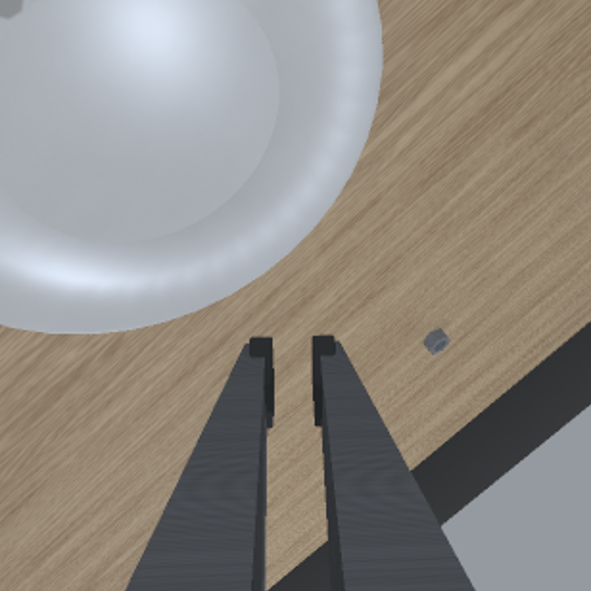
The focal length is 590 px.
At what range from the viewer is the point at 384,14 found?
0.261 metres

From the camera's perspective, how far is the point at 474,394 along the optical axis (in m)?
0.650

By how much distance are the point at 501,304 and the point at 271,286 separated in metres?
0.264

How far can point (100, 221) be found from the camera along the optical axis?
261mm

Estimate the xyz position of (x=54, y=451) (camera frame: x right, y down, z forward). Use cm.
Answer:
(-14.5, 9.4, 36.4)

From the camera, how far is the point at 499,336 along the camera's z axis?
577mm

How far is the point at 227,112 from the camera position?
253 mm

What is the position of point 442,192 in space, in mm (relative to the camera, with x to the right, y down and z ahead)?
(94, -66, 374)

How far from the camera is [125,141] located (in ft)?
0.785

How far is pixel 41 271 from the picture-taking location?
0.840 ft

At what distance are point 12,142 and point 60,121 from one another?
0.062 feet

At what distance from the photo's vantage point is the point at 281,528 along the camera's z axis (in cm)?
63.7

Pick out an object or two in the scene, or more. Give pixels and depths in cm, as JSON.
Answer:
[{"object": "nut", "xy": [436, 340], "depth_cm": 49.3}, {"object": "plate", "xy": [94, 68], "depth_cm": 21.3}]

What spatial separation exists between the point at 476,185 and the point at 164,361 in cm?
23.0
